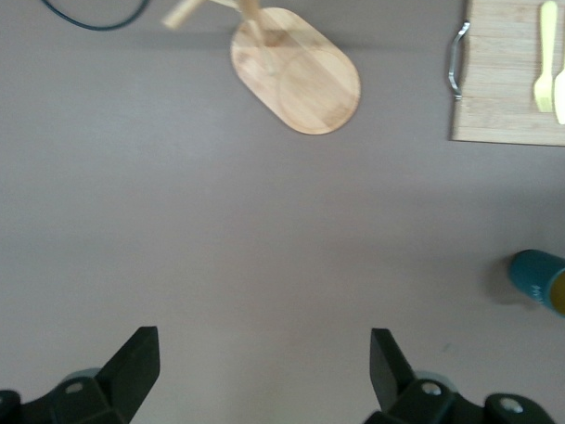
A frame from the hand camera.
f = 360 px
Where in the image do you see the cup, and how far from the camera (in centimetres)? [536, 276], 53.9 cm
